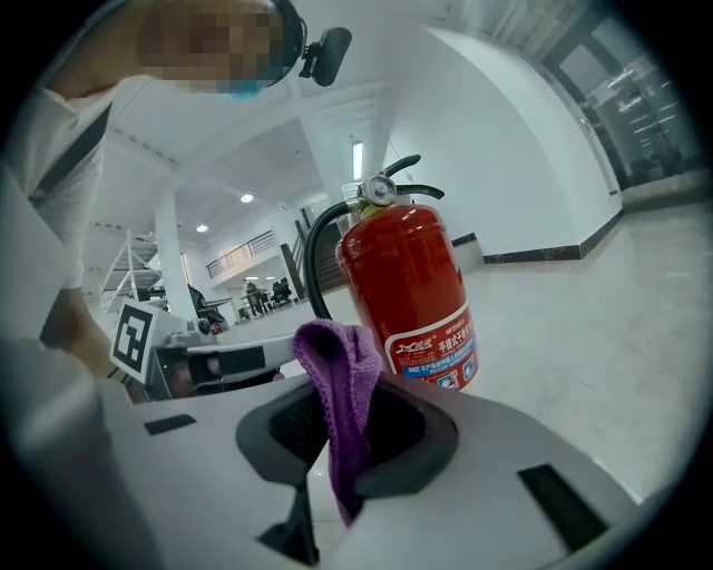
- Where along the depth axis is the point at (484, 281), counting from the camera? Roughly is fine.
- 1.1 m
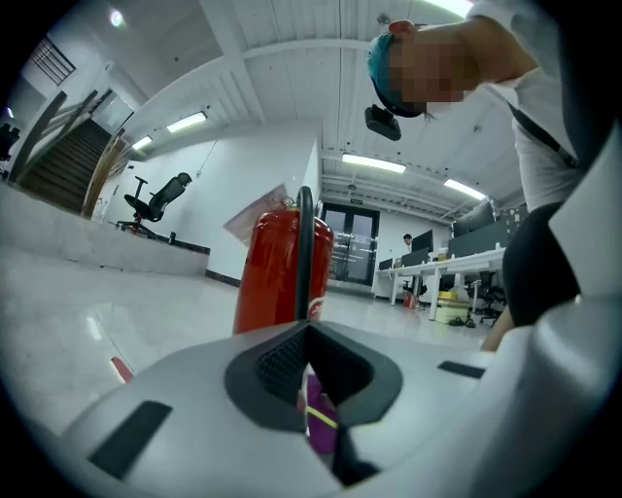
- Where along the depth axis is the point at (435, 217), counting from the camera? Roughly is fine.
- 3.6 m
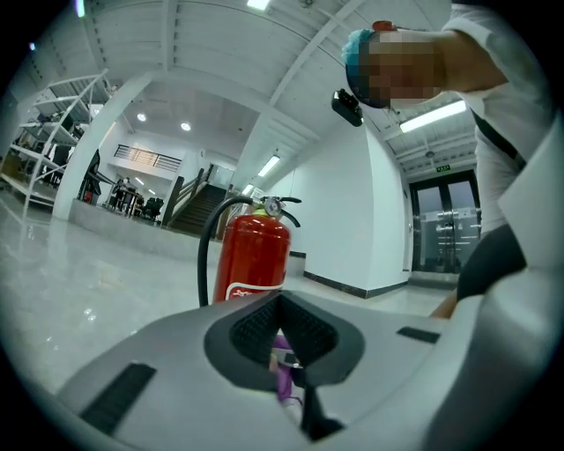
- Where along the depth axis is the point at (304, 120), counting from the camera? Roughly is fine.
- 2.2 m
